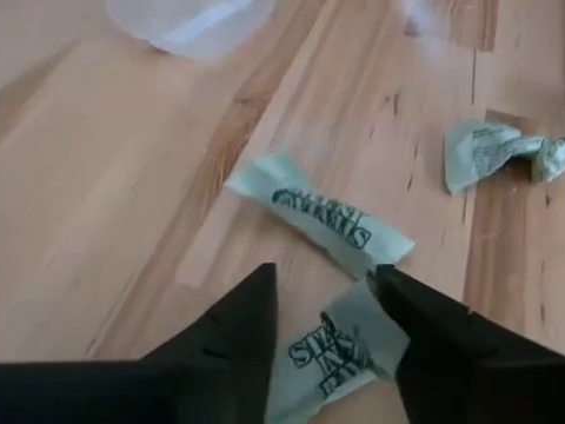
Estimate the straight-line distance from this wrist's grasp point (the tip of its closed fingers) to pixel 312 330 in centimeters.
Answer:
1.6

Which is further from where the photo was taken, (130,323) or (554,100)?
(554,100)

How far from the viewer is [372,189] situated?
13.9 cm

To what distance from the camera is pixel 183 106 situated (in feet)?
0.54

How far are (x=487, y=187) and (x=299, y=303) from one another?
3.21 inches

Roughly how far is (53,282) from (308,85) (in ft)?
0.41

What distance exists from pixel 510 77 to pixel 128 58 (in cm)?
17.8

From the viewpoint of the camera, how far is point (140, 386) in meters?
0.04

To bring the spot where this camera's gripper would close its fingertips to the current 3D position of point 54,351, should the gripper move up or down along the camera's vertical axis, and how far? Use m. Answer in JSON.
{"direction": "down", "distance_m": 0.021}

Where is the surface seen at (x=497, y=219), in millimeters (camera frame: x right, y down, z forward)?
(75, 3, 130)

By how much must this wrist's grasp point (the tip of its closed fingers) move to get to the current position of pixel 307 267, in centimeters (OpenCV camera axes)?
(-0.6, -0.1, 1.4)

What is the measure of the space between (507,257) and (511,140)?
0.04m

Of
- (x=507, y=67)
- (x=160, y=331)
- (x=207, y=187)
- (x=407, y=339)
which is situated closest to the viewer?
(x=407, y=339)

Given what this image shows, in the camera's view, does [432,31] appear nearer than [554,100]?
No

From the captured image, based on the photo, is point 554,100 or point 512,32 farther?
point 512,32

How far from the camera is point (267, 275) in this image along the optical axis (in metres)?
0.10

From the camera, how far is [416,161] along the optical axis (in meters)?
0.14

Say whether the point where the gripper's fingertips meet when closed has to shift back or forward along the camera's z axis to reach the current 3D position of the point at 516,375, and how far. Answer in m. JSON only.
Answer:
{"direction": "back", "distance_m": 0.060}

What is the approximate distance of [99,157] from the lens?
15.1 centimetres

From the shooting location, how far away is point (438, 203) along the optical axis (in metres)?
0.14

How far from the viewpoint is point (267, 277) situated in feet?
0.32

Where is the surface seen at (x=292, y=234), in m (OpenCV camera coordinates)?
(0.003, 0.008, 0.130)

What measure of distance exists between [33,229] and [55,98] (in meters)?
0.07

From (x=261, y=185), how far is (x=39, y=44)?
144 millimetres

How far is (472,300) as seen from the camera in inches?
4.53

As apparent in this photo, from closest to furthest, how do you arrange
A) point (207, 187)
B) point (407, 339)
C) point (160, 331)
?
point (407, 339)
point (160, 331)
point (207, 187)

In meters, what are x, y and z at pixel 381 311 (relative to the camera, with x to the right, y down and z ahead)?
(0.025, 0.025, 0.096)
